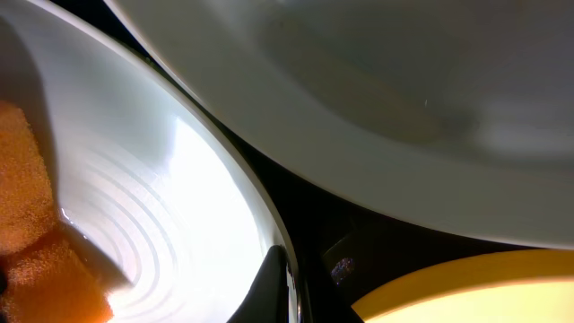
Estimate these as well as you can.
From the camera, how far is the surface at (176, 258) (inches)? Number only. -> 4.1
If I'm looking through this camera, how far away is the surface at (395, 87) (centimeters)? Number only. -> 6.8
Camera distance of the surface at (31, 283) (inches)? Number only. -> 4.3
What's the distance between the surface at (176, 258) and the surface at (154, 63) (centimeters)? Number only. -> 6.7
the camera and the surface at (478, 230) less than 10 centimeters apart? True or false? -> True
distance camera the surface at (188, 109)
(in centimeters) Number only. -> 7.6
